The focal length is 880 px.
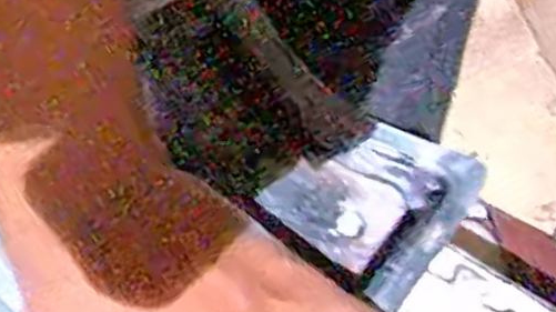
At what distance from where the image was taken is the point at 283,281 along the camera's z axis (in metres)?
0.296

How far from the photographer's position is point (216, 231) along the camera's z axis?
297 mm

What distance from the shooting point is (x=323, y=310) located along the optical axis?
0.297 meters

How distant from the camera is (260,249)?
300 mm

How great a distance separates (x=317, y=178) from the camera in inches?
14.53

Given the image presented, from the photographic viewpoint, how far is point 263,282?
0.962ft

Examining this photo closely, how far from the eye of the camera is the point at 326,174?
0.368 metres

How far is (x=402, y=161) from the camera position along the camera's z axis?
33.7 centimetres

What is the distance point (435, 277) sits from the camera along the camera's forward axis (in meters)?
0.365
